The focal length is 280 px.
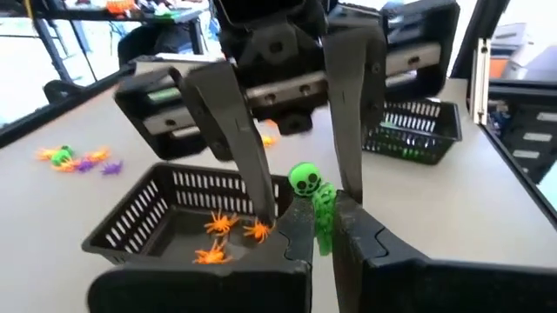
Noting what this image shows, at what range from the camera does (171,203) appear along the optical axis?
316mm

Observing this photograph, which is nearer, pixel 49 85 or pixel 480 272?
pixel 480 272

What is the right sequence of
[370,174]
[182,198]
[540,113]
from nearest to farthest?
[182,198] < [370,174] < [540,113]

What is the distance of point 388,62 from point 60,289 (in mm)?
317

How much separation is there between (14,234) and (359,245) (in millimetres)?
382

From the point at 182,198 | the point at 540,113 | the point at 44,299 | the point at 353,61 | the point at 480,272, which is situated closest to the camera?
the point at 480,272

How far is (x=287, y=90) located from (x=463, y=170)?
1.081 ft

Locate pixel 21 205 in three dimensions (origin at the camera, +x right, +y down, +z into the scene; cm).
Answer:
(-30.5, 5.5, 32.8)

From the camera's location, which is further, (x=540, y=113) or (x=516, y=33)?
(x=516, y=33)

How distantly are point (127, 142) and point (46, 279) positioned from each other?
230 millimetres

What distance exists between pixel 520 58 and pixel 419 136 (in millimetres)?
2857

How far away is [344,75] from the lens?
0.131 m

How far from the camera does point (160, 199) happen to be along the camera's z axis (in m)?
0.304

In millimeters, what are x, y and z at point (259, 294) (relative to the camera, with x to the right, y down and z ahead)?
(-3, 17, 36)

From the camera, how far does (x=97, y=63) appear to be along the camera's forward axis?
276.9 centimetres

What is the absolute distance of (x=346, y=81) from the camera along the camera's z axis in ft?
0.430

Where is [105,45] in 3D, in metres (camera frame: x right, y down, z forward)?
(-1.763, -1.142, 2.806)

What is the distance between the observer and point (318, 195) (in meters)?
0.100

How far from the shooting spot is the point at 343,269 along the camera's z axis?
67 mm

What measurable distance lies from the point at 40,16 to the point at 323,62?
2.378 meters

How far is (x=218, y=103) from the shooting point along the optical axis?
138 millimetres

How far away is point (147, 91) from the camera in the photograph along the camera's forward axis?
154 millimetres

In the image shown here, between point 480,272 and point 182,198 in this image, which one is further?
point 182,198
